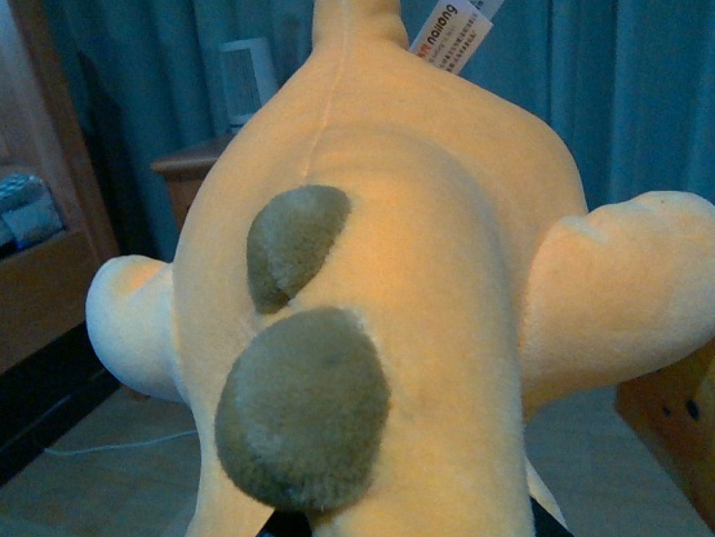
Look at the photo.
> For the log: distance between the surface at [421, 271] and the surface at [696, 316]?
8.0cm
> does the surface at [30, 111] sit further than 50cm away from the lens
yes
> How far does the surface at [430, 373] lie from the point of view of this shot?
6.3cm
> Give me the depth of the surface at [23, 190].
93.0cm
